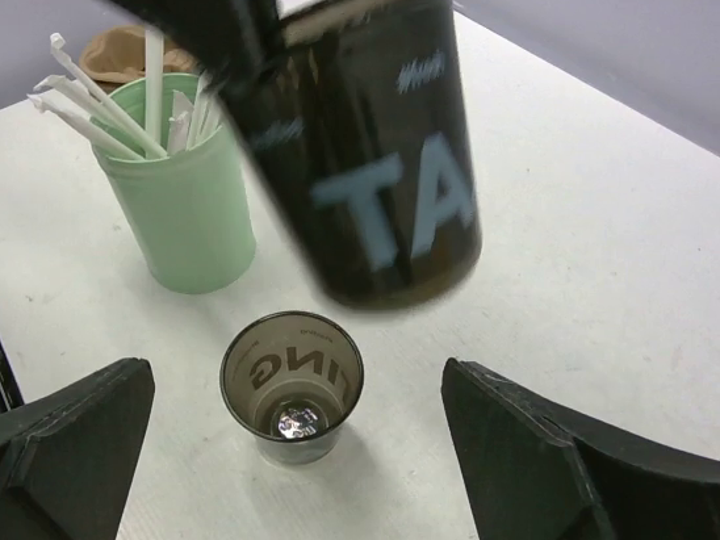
### Find: distance between gripper tips and the pale green paper cup at (184,201).
260 millimeters

